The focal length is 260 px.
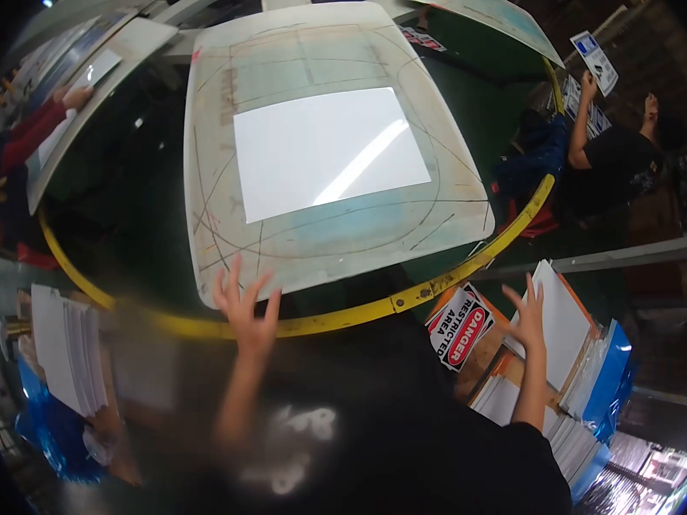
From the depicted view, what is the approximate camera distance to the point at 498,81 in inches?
43.72

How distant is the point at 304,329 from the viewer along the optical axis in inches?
22.36

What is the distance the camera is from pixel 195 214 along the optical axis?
438 millimetres

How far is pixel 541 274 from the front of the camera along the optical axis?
55.5 cm

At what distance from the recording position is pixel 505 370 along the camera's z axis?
0.543 meters

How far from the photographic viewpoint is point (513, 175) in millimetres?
921

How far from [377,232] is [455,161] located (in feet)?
0.770

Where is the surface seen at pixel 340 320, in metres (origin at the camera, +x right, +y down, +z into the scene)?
(-0.008, 0.138, 0.571)

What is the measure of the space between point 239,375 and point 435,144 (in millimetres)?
549

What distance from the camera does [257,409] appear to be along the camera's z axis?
304 millimetres

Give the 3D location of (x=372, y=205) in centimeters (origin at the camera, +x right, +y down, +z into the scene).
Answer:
(5.1, -9.3, 46.1)

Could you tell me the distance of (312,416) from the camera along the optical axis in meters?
0.236

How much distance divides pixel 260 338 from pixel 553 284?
71.8 centimetres

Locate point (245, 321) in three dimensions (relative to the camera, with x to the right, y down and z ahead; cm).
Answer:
(-12.8, 8.2, 31.9)

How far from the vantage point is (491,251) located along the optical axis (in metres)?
0.637
